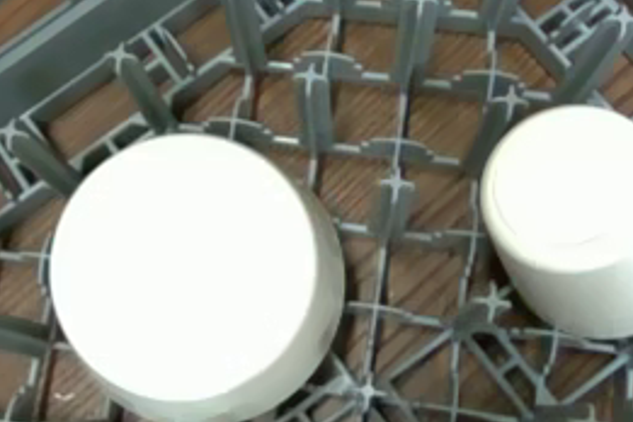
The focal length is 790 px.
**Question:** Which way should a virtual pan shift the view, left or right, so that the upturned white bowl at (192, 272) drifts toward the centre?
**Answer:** left

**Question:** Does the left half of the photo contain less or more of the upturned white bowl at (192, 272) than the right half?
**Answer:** more

